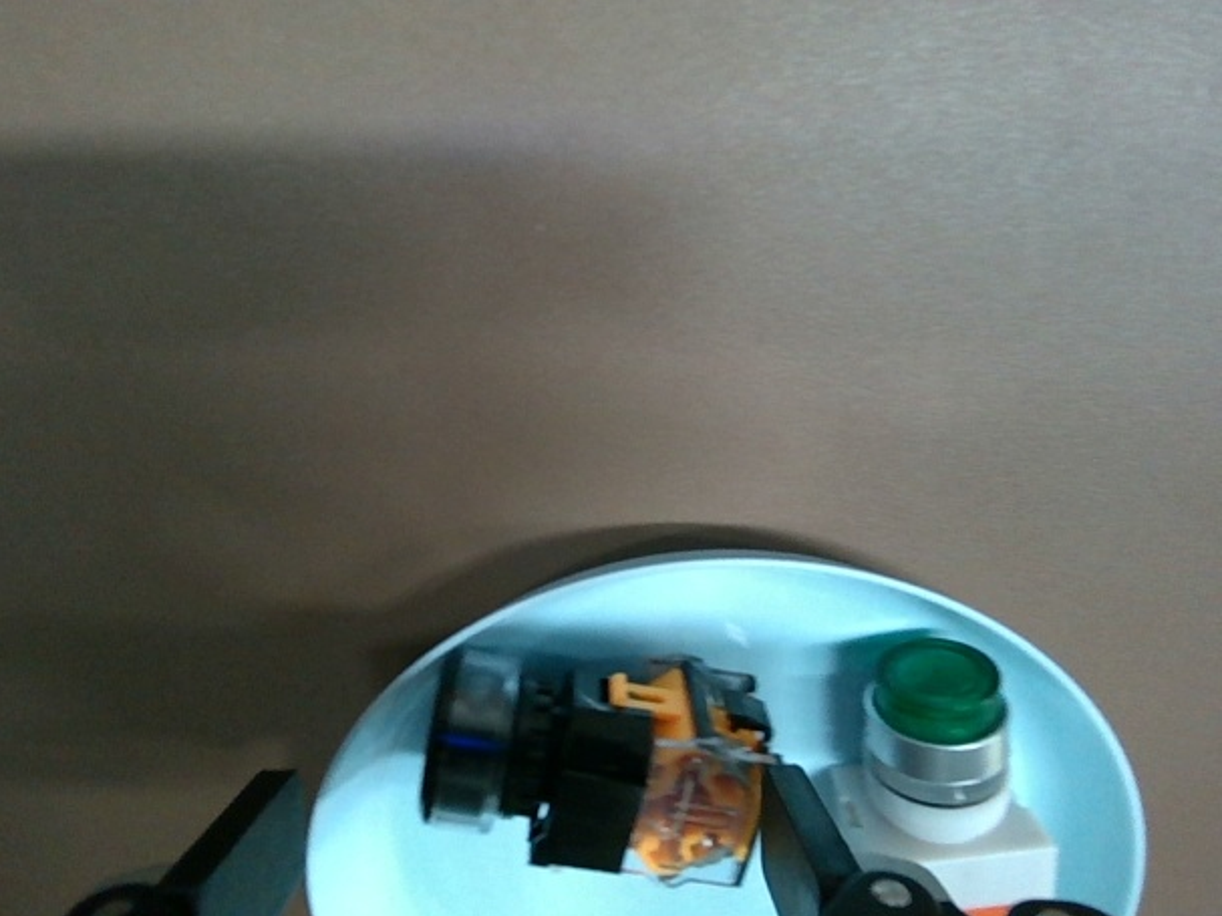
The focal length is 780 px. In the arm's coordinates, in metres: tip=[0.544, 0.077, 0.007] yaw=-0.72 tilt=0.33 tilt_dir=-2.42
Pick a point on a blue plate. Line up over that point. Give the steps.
Blue plate: pixel (1059, 703)
Where the gripper would land: (535, 784)
Offset right in the picture ≈ 0.104 m
Offset up in the picture ≈ 0.021 m
Picture right, in the arm's axes = (cos(yaw), sin(yaw)) = (cos(-0.72), sin(-0.72)) = (0.752, -0.659)
Picture up, in the arm's axes = (-sin(yaw), cos(yaw)) = (0.659, 0.752)
Move = offset right * picture right + offset up * picture up = 0.104 * (0.752, -0.659) + 0.021 * (0.659, 0.752) = (0.092, -0.053) m
Target = tip + move = (0.544, 0.077) + (0.092, -0.053) = (0.636, 0.024) m
Length of the move = sqrt(0.092^2 + (-0.053)^2) = 0.106 m
Lined up already (within 0.02 m)? 0.106 >= 0.02, so no
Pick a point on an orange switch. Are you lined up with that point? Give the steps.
Orange switch: pixel (598, 772)
Where the gripper would land: (535, 784)
Offset right in the picture ≈ 0.014 m
Offset up in the picture ≈ 0.022 m
Picture right, in the arm's axes = (cos(yaw), sin(yaw)) = (cos(-0.72), sin(-0.72)) = (0.752, -0.659)
Picture up, in the arm's axes = (-sin(yaw), cos(yaw)) = (0.659, 0.752)
Move = offset right * picture right + offset up * picture up = 0.014 * (0.752, -0.659) + 0.022 * (0.659, 0.752) = (0.025, 0.007) m
Target = tip + move = (0.544, 0.077) + (0.025, 0.007) = (0.569, 0.084) m
Length of the move = sqrt(0.025^2 + 0.007^2) = 0.026 m
Lined up (within 0.02 m)? 0.026 >= 0.02, so no
